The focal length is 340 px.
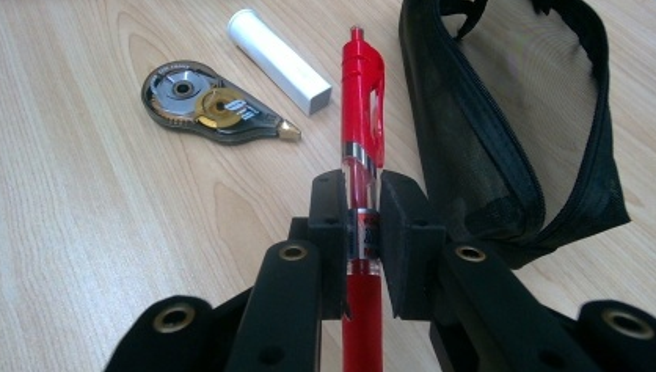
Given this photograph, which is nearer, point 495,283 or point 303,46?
point 495,283

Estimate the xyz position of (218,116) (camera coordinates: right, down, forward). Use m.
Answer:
(-0.065, -0.041, 0.204)

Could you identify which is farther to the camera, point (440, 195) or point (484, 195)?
point (440, 195)

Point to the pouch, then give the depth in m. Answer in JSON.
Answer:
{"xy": [521, 121], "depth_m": 0.245}

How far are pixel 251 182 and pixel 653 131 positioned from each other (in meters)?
0.295

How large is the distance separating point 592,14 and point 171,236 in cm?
24.5

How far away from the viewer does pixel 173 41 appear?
0.250 meters

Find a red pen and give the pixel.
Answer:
(361, 91)

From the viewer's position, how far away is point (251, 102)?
0.211 m

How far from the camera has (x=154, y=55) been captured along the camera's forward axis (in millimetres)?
241

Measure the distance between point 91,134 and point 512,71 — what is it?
0.998 feet

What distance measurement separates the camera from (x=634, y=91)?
27.4 cm

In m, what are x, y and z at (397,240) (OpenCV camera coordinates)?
(0.017, 0.013, 0.082)

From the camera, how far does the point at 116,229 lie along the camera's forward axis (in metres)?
0.177

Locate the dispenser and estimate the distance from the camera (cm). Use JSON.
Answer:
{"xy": [207, 105], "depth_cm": 20.7}

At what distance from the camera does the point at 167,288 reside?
0.166 m

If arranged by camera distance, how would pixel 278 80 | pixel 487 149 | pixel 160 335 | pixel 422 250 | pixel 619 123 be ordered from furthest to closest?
pixel 619 123, pixel 278 80, pixel 487 149, pixel 422 250, pixel 160 335

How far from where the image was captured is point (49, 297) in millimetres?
158

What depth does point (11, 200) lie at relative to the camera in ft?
0.590

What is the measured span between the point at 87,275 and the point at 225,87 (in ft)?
0.422
